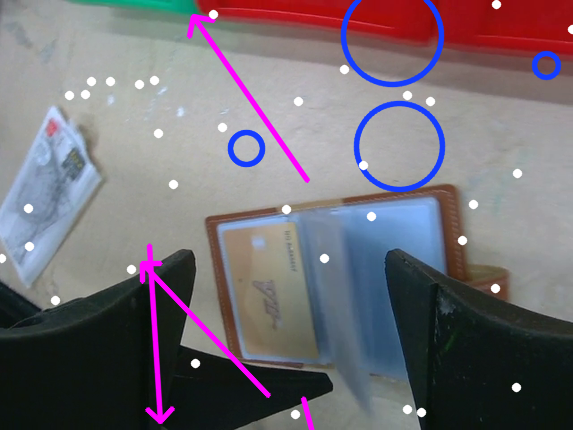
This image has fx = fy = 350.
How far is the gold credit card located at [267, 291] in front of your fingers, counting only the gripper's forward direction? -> 25mm along the approach axis.
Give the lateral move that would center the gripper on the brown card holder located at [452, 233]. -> 82mm to the right or so.
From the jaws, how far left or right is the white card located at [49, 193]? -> Probably 218mm to the left.
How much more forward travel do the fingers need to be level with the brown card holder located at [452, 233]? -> About 24mm along the axis.
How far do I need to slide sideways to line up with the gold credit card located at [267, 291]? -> 15mm to the left or so.
